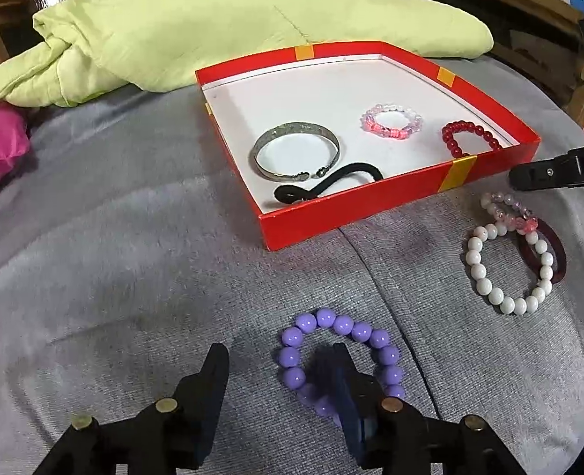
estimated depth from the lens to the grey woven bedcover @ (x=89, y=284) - 15.6 cm
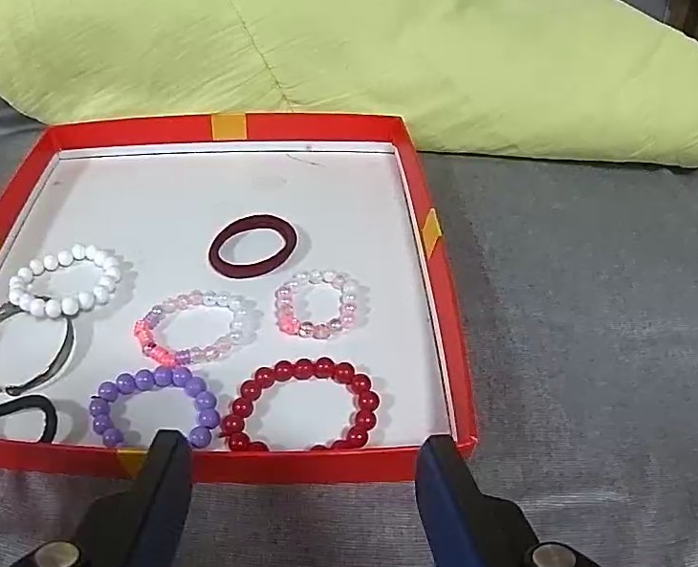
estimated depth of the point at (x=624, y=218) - 40.3 cm
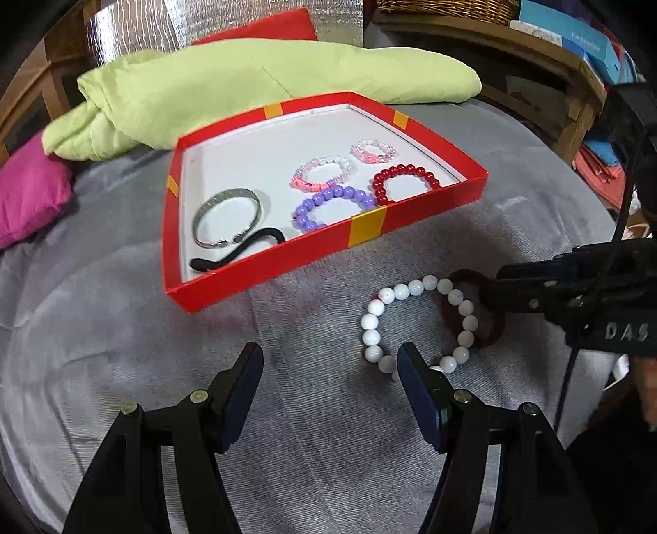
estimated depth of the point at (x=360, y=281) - 15.9 cm
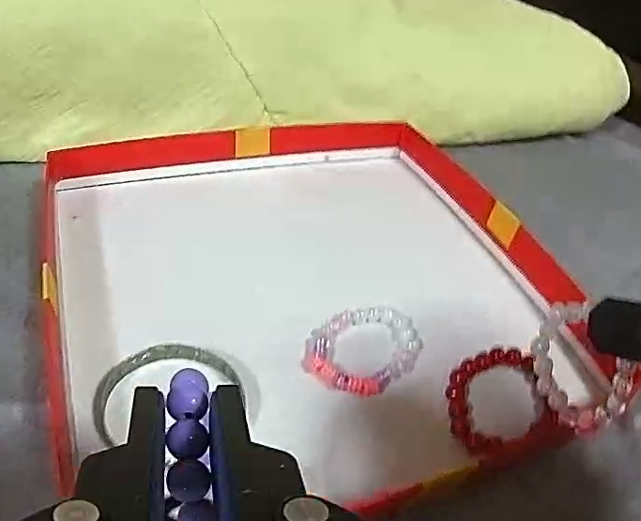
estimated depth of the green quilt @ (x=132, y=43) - 36.8 cm
